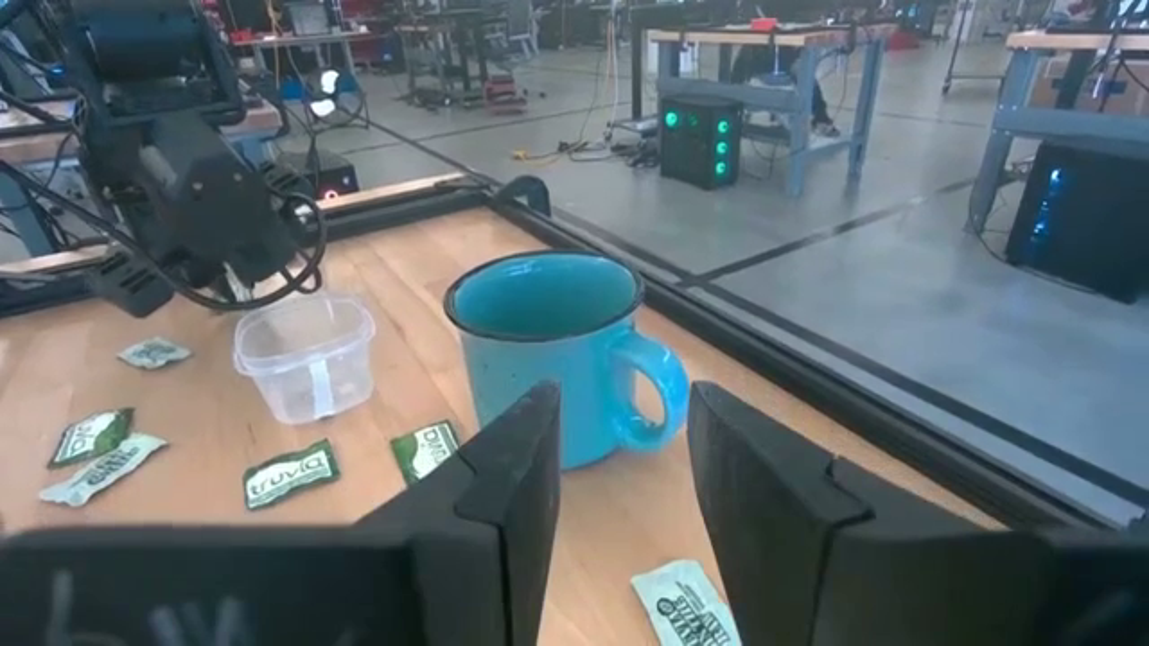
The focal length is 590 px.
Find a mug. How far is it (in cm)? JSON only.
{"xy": [541, 305], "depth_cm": 38.1}
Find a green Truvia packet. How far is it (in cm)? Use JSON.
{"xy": [94, 436], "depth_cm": 38.6}
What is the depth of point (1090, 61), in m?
2.572
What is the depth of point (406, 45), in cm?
496.8
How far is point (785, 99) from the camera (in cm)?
328.0
